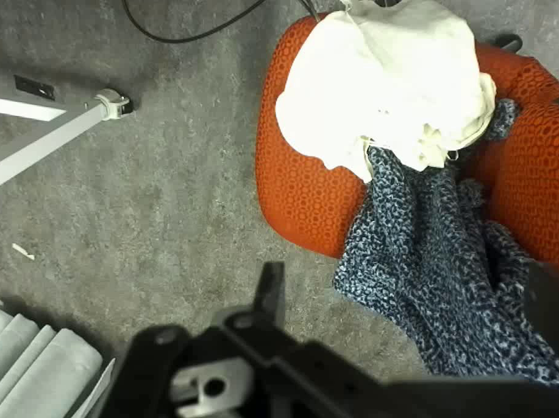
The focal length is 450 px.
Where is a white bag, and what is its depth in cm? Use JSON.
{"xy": [381, 91], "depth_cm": 71.8}
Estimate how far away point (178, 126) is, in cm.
150.1
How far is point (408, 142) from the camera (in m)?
0.766
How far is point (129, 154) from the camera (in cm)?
159.0
